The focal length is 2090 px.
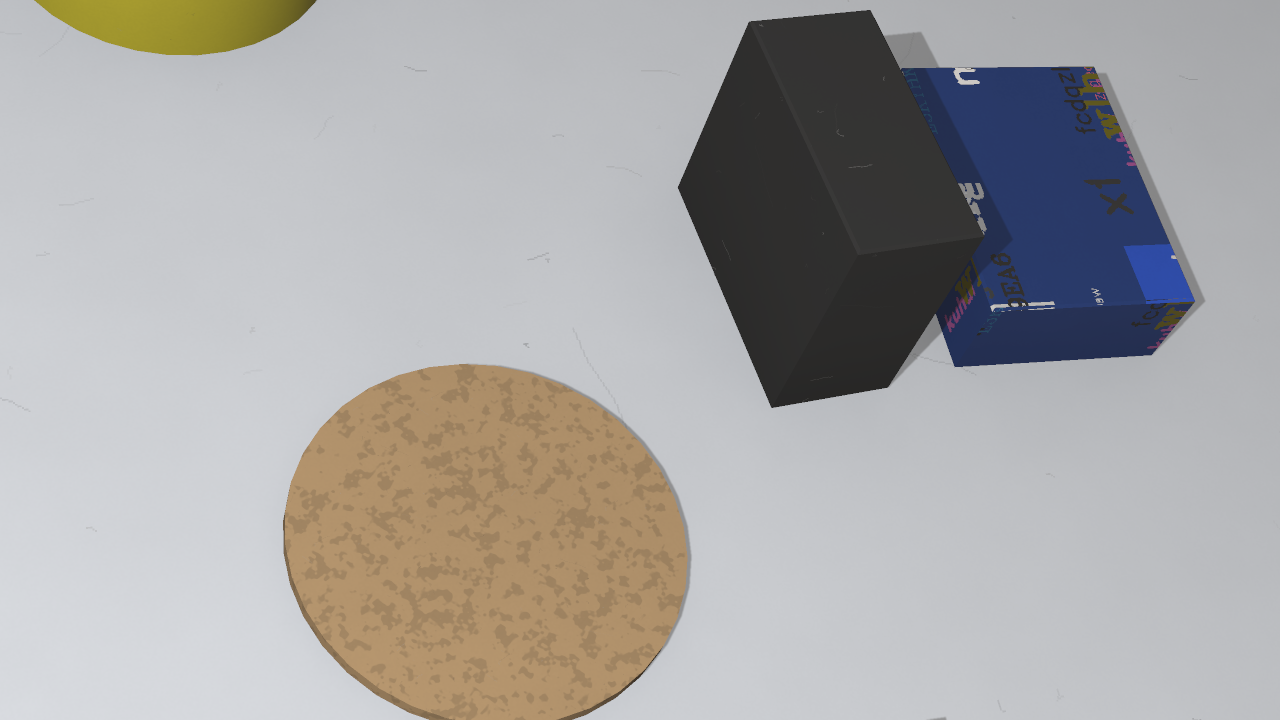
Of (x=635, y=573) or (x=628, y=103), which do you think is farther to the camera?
(x=628, y=103)

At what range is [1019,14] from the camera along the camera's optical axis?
0.700 metres

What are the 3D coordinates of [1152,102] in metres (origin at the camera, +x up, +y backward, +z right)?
(0.085, -0.692, 0.170)

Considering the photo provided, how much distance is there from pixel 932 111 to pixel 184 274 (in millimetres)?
224

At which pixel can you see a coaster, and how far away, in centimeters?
(484, 546), 53.2 centimeters

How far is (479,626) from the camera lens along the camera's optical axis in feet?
1.703

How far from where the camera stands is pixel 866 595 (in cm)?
55.8

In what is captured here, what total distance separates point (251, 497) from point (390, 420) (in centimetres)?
4.2

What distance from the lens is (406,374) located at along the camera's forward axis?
1.820 feet

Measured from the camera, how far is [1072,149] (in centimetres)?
62.7

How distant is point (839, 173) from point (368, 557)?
155mm

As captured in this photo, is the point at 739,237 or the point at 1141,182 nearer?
the point at 739,237

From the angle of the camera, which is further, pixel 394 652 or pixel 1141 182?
pixel 1141 182

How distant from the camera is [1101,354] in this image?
0.621 m

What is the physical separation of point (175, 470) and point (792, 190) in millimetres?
175

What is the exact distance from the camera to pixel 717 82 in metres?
0.648

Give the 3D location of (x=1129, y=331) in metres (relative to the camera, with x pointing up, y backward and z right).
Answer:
(0.008, -0.613, 0.144)

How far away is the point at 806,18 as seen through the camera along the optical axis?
1.855 ft
